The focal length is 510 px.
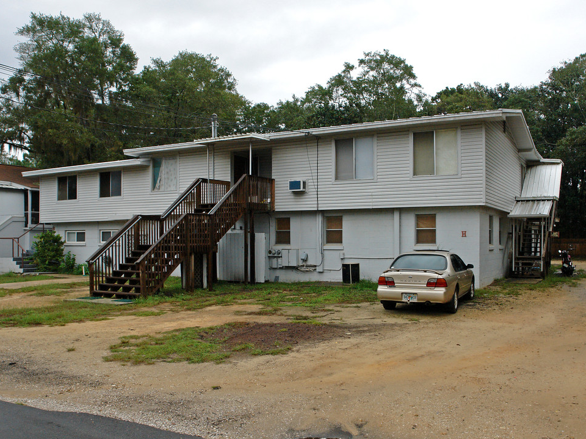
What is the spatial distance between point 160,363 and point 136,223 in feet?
31.8

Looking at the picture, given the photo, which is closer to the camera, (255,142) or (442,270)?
(442,270)

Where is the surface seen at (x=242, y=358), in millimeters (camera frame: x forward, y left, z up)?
(7752, 782, -2131)

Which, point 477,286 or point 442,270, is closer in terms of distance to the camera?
point 442,270

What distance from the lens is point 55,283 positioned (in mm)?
19850

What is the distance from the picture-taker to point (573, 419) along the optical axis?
5.07 meters

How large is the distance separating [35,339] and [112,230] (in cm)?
1599

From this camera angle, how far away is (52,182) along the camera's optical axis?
87.0 feet

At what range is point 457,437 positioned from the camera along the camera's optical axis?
184 inches

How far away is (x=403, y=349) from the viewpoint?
823 centimetres

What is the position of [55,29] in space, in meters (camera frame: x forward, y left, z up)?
(39.98, 18.87, 15.10)

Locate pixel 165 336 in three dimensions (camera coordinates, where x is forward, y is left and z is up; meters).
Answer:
(9.31, 2.35, -2.17)

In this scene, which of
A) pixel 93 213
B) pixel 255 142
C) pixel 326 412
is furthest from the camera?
pixel 93 213

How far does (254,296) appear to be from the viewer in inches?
619

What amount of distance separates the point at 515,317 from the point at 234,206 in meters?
9.98

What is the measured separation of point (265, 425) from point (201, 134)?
37.5 metres

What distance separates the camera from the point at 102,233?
25.1 meters

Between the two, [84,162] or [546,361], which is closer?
[546,361]

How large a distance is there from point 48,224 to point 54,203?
57.6 inches

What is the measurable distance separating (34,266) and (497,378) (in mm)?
24075

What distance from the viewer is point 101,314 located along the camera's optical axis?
12238 millimetres

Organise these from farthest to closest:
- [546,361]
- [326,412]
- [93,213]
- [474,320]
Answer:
[93,213] → [474,320] → [546,361] → [326,412]

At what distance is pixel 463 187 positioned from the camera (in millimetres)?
16559
